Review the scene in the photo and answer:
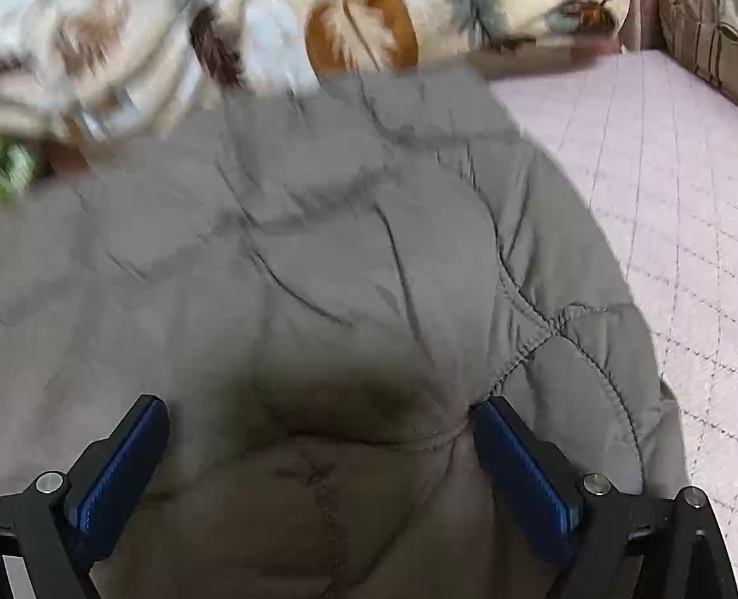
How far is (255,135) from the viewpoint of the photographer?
0.163 m

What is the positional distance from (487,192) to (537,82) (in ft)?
0.993

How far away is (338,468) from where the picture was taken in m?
0.098

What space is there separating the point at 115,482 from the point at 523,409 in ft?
0.354

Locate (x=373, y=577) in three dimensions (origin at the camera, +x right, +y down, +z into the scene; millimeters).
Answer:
(3, 68, 80)

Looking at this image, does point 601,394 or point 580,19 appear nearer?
point 601,394

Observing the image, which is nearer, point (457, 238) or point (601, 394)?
point (601, 394)

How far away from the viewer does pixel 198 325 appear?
12.6cm

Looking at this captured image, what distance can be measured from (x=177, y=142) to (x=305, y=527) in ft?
0.569

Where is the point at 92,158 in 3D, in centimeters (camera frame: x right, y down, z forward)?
(-34.1, -17.6, 38.7)

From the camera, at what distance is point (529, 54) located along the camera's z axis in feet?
1.081

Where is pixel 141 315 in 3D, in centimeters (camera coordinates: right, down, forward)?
(-8.5, 0.7, 13.2)

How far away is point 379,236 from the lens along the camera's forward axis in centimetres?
13.9

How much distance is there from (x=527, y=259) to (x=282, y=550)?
113 mm

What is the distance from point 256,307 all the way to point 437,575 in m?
0.099

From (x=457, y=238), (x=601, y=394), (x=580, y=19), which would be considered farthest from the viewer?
(x=580, y=19)

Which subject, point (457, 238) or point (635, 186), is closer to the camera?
point (457, 238)

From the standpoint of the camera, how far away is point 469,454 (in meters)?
0.101

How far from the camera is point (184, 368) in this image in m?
0.116

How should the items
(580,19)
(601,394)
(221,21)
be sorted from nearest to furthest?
(601,394)
(580,19)
(221,21)

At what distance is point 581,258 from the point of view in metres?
0.122

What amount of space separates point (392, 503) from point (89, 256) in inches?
6.67

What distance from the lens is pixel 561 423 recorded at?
0.337 ft
